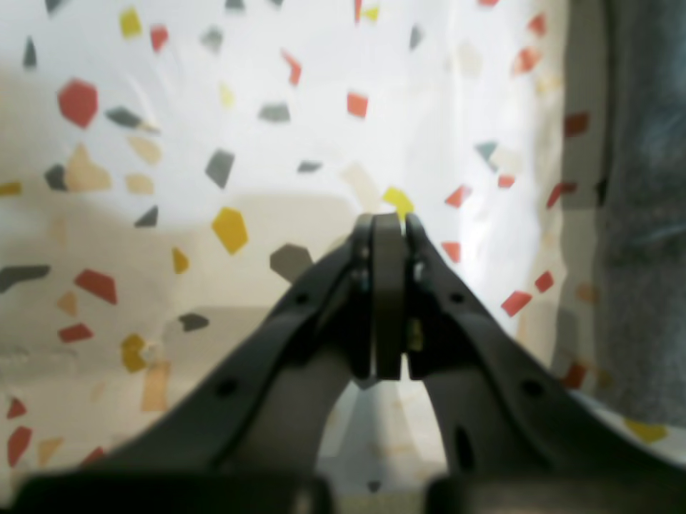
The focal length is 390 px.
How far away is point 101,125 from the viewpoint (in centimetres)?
13.4

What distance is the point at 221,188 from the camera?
5.27 inches

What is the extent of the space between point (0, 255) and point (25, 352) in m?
0.03

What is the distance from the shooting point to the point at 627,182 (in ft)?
0.33

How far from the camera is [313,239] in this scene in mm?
134

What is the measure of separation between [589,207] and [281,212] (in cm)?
10.5

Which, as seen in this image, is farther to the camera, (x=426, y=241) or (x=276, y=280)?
(x=276, y=280)

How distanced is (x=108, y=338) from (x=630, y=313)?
0.17m

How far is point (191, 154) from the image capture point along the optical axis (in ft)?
0.44

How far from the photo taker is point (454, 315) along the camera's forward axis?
0.08 meters

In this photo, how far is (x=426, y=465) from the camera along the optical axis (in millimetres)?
130

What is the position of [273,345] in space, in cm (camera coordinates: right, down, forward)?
(-1.3, 1.7, 7.4)

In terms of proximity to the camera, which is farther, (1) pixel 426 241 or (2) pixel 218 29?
(2) pixel 218 29

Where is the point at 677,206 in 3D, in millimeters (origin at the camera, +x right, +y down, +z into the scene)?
(88, -13, 93)

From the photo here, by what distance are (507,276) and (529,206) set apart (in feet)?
0.08

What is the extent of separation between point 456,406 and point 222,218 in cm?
9.6

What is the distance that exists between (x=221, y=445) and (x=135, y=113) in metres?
0.12

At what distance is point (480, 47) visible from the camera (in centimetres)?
12.2

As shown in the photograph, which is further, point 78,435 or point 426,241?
point 78,435

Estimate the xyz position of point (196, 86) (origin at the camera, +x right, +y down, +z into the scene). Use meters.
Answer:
(-0.046, -0.055, 0.131)

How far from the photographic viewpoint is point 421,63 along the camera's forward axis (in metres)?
0.12
